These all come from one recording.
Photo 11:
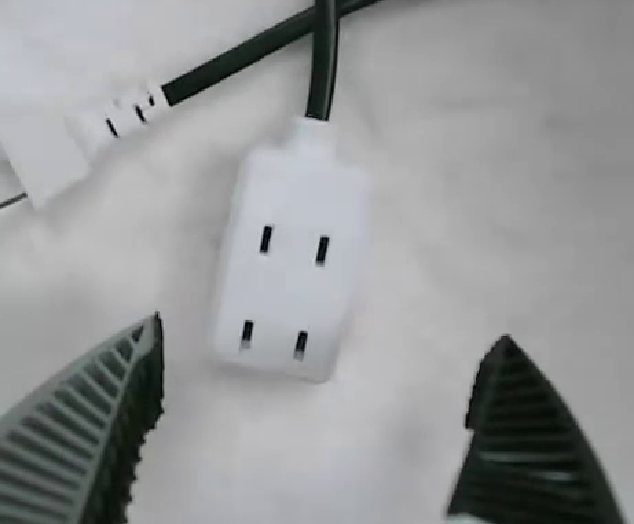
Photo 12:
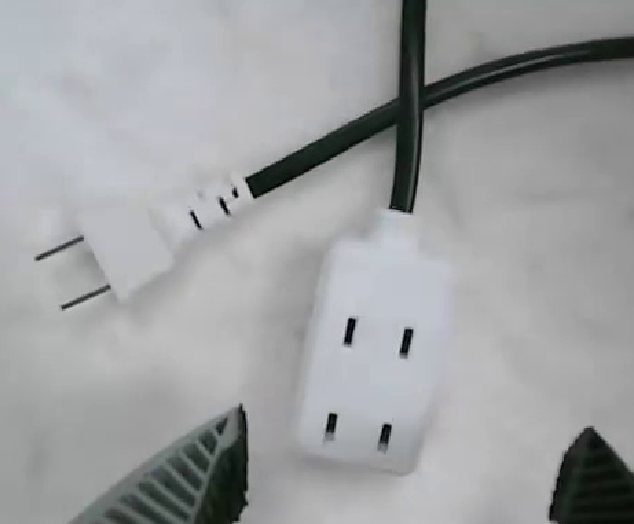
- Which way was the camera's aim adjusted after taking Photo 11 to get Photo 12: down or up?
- Up
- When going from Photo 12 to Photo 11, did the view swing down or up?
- Down
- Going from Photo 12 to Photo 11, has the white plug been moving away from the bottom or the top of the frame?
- The bottom
